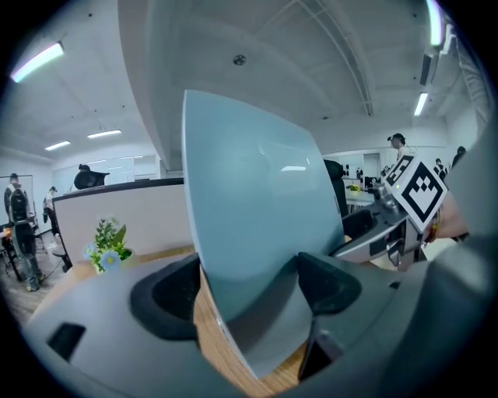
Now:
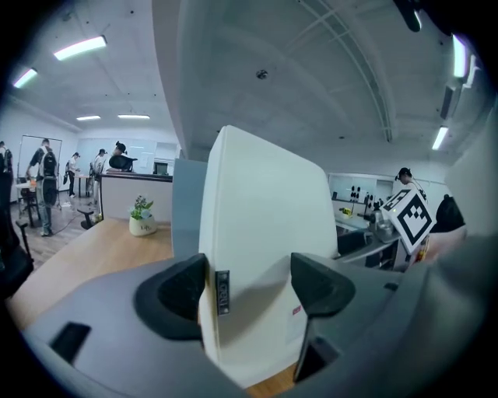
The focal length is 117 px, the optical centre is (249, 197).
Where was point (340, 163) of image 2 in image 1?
[326, 144]
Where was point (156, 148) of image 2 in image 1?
[134, 165]
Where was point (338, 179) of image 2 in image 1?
hidden
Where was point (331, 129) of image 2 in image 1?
[312, 111]
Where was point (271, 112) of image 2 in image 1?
[249, 103]
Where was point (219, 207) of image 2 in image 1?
moved
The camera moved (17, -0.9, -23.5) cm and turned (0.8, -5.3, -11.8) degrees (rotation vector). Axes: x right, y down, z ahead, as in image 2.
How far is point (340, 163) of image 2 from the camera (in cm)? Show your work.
Same point in image 1: (326, 144)
Lens distortion: too large to triangulate
Estimated depth ≈ 428.2 cm
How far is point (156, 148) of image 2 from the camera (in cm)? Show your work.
Same point in image 1: (134, 165)
Lens distortion: too large to triangulate
Estimated depth ≈ 385.0 cm
